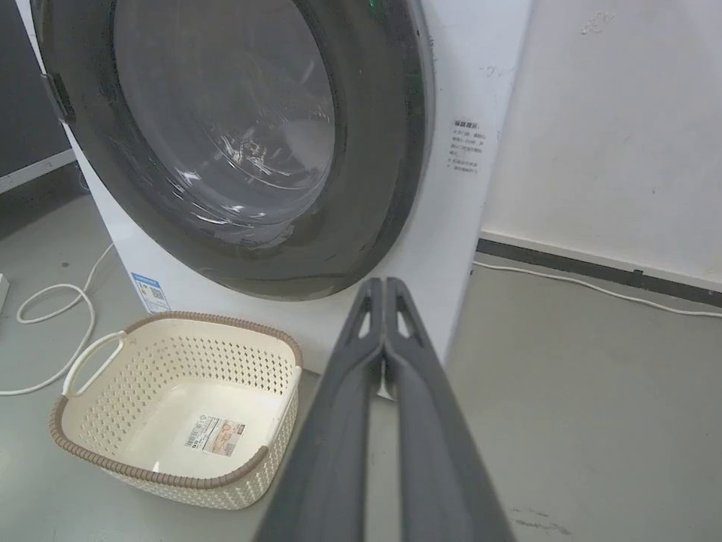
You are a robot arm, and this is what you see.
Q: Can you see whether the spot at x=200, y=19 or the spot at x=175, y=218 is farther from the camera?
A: The spot at x=175, y=218.
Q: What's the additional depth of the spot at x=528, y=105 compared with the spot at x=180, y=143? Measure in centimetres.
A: 24.5 cm.
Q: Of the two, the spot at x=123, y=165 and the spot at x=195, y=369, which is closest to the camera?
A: The spot at x=123, y=165.
